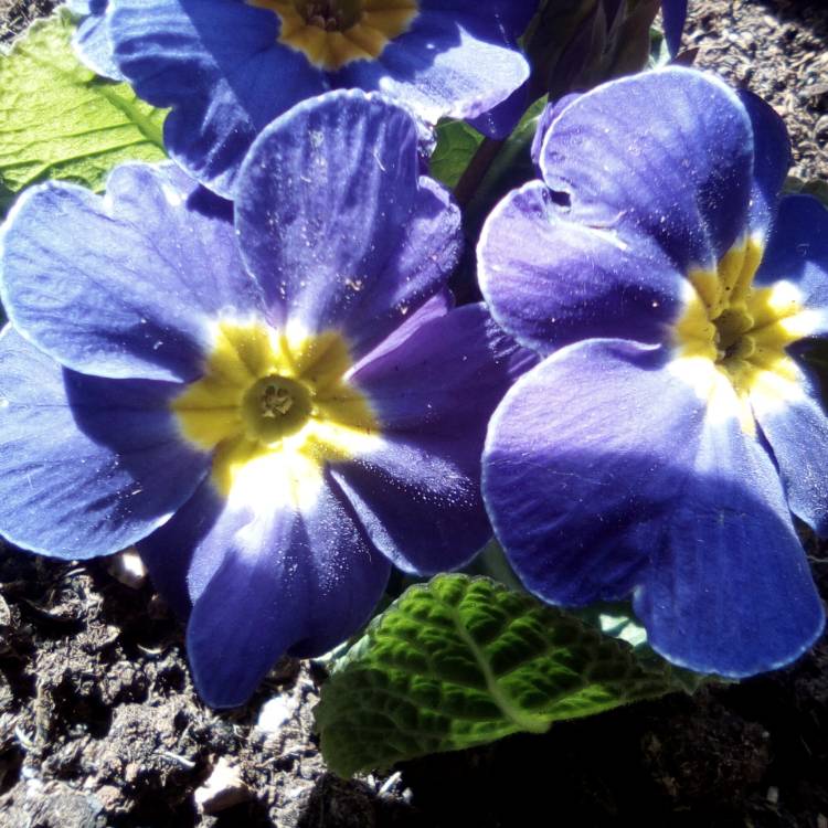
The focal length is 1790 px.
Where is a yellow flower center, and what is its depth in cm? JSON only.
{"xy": [276, 412], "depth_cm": 16.4}
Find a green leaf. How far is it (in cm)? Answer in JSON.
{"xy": [470, 673], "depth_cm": 16.6}
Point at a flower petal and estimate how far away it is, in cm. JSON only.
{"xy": [431, 439], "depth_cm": 15.4}
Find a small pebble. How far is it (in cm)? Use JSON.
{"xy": [222, 789], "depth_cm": 19.0}
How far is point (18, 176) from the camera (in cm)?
19.0
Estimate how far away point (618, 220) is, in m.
0.145
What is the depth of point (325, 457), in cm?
16.1
